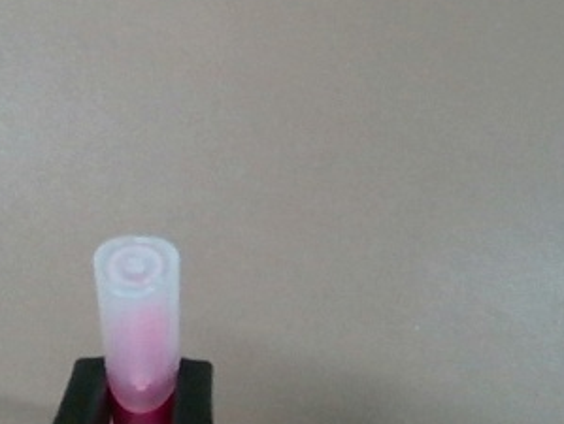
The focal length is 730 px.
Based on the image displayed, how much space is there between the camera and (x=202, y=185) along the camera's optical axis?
1.195 feet

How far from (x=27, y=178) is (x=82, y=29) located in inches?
3.18

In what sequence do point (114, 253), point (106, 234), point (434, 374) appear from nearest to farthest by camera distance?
1. point (114, 253)
2. point (106, 234)
3. point (434, 374)

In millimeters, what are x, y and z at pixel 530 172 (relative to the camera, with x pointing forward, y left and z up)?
(394, -126, 21)

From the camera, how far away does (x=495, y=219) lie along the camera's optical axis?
0.389 metres

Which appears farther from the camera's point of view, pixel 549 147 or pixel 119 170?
pixel 549 147

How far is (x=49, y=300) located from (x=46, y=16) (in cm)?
14.3

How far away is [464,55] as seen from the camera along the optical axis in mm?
392

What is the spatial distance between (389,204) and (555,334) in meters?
0.105

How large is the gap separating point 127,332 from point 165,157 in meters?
0.231

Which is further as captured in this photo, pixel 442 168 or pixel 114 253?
pixel 442 168

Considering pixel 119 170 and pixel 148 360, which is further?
pixel 119 170

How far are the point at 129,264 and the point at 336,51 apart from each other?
26.7 centimetres

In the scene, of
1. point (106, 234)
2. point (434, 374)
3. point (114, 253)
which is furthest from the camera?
point (434, 374)

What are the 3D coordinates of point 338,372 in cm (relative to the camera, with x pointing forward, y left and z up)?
(37.1, -2.6, -7.8)

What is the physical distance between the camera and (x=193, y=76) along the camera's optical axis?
1.202 feet

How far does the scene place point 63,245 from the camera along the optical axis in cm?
35.1

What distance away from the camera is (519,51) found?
39.7 centimetres

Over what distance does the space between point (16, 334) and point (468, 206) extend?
235mm

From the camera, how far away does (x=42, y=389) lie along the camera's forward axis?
13.60 inches

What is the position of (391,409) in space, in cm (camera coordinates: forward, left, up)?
(37.4, -5.2, -9.6)

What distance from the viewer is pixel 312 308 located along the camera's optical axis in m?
0.370

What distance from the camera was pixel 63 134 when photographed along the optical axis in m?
0.353
